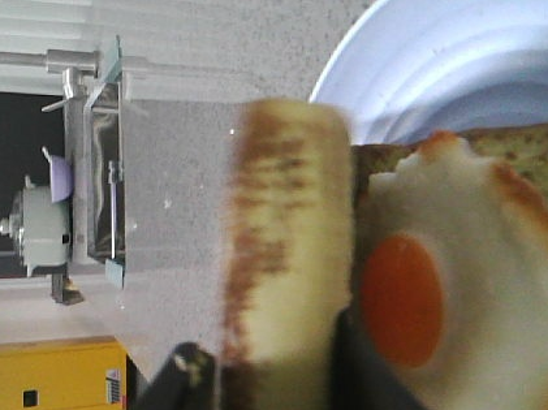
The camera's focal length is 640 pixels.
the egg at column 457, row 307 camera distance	161 millimetres
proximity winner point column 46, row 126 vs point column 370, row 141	Point column 370, row 141
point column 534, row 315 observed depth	139 millimetres
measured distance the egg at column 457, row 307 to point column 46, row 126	1914 millimetres
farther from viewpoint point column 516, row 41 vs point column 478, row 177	Point column 516, row 41
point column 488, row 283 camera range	151 millimetres
